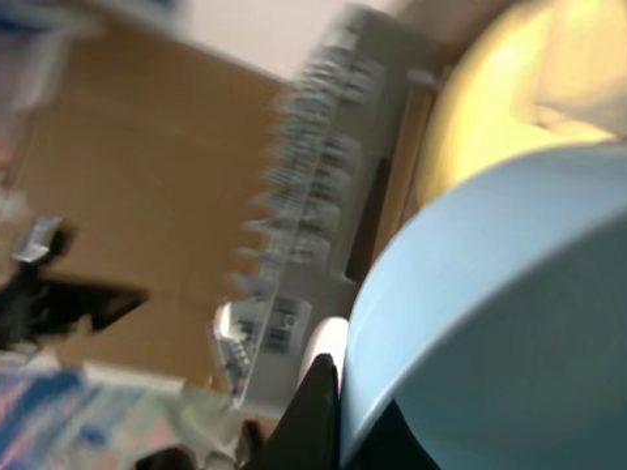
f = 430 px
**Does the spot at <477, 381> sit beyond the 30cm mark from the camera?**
no

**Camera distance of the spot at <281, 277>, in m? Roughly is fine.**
about 0.46m

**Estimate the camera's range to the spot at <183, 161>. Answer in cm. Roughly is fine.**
about 106cm

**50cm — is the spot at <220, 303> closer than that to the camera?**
no

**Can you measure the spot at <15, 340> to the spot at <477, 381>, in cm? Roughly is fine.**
about 45cm

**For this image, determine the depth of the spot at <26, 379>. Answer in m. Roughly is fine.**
about 0.99m

